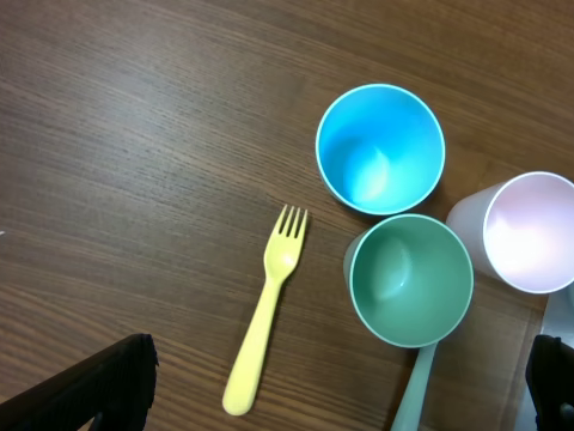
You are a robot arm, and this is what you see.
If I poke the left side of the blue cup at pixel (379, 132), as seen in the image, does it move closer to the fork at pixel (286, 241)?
no
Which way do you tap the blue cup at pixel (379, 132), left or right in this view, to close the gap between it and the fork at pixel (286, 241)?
left
